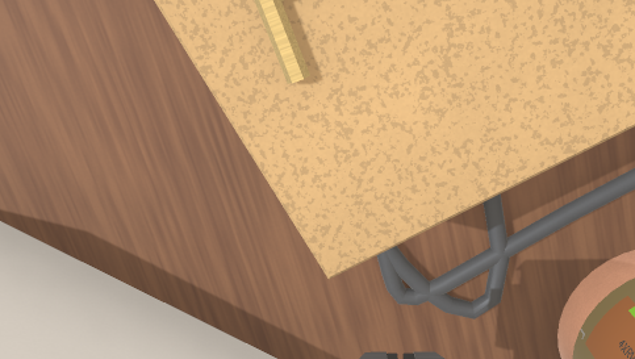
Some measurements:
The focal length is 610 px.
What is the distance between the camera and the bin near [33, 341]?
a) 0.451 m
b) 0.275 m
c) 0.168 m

c

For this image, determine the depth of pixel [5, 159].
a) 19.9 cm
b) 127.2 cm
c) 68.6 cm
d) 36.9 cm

a

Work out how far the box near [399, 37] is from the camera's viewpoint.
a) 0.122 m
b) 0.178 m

a

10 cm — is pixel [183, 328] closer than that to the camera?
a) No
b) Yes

a

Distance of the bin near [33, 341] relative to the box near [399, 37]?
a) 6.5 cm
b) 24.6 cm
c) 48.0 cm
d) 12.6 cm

d

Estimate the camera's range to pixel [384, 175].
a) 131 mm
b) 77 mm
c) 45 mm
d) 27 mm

a

